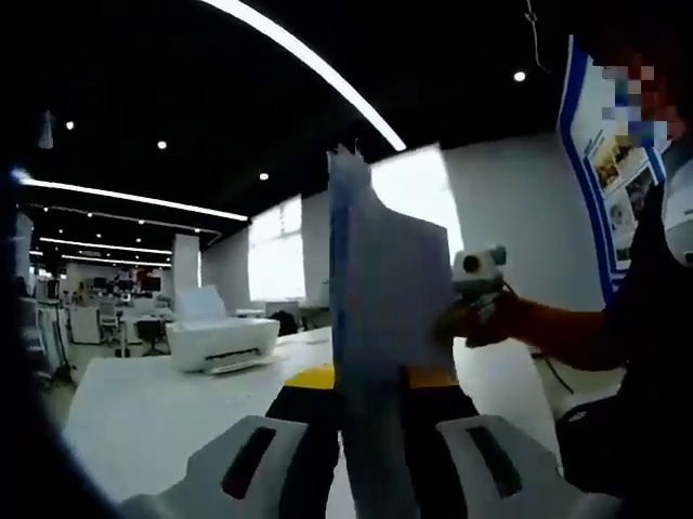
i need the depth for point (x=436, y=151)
2.63 m.
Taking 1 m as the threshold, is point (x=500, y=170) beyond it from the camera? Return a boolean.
True
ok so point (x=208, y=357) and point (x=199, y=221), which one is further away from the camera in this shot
Point (x=199, y=221).
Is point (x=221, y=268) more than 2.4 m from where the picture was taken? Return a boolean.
True
